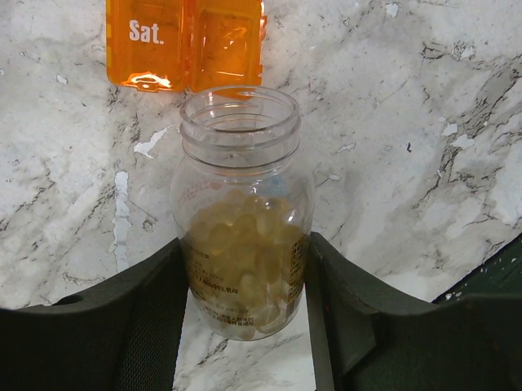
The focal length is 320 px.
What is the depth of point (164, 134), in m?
0.148
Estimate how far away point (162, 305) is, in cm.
9.9
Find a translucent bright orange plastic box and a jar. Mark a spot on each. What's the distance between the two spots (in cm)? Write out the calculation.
Translucent bright orange plastic box: at (167, 45), depth ≈ 11.8 cm
Jar: at (241, 189), depth ≈ 10.4 cm
Difference in the image plane ≈ 6.1 cm
Depth difference = 11.8 - 10.4 = 1.4 cm
Distance = sqrt(difference in the image plane^2 + depth difference^2) = sqrt(6.1^2 + 1.4^2) = 6.3 cm
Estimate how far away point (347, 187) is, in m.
0.167
